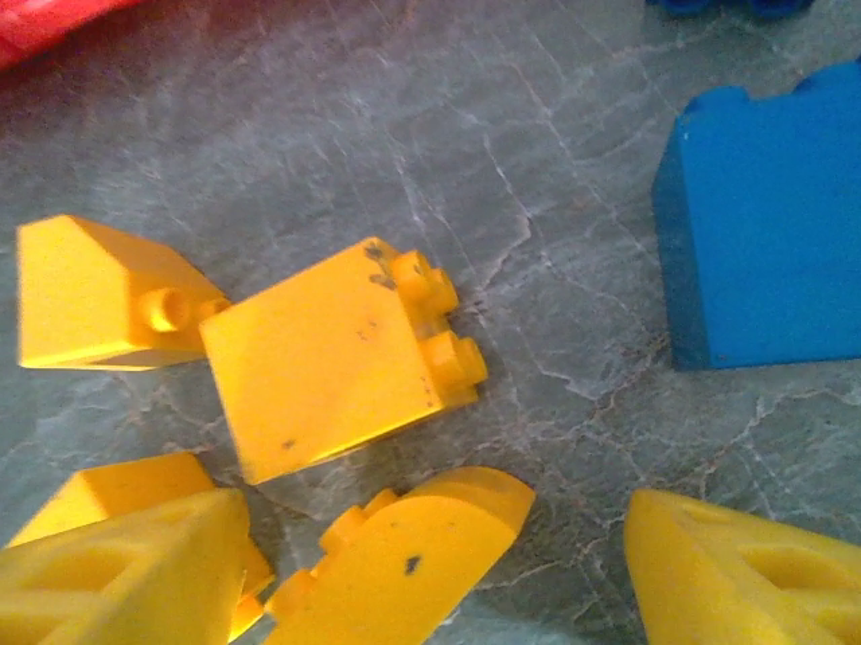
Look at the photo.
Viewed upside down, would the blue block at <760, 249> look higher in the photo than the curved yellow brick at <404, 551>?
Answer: No.
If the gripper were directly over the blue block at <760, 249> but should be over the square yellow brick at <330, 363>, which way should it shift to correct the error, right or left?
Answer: Left.
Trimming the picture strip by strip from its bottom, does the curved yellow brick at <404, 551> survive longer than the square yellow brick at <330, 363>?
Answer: No.
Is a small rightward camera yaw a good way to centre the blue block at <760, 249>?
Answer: Yes.
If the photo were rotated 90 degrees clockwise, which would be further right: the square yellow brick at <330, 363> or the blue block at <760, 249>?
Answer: The blue block.
